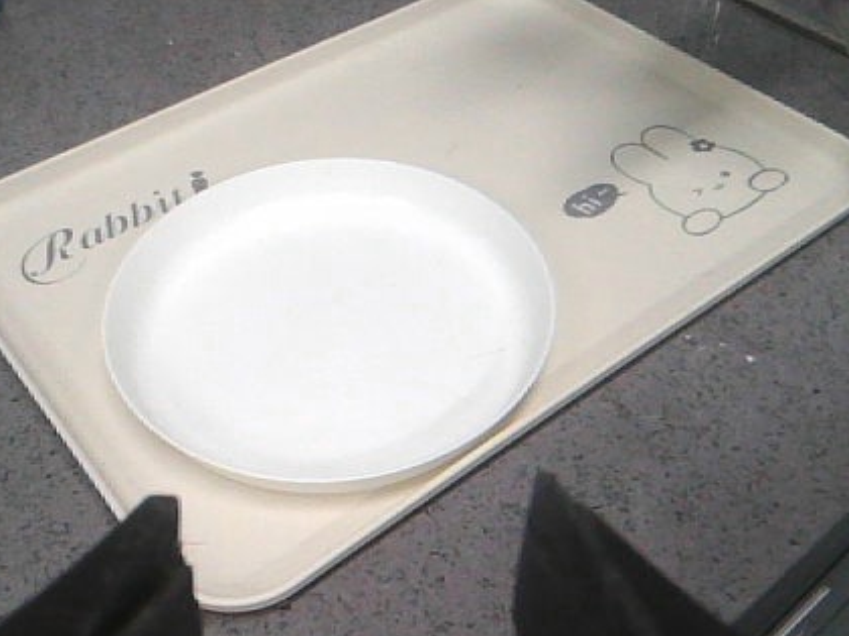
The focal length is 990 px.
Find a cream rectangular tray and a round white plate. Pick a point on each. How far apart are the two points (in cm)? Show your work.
Cream rectangular tray: pixel (662, 182), depth ≈ 46.9 cm
Round white plate: pixel (330, 322), depth ≈ 41.4 cm
Gap across the image ≈ 16.8 cm
Depth gap = 46.9 - 41.4 = 5.5 cm
Straight-line distance = √(gap across the image² + depth gap²) = √(16.8² + 5.5²) = 17.7 cm
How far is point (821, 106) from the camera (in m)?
0.504
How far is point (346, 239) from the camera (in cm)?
44.7
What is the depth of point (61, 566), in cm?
34.7
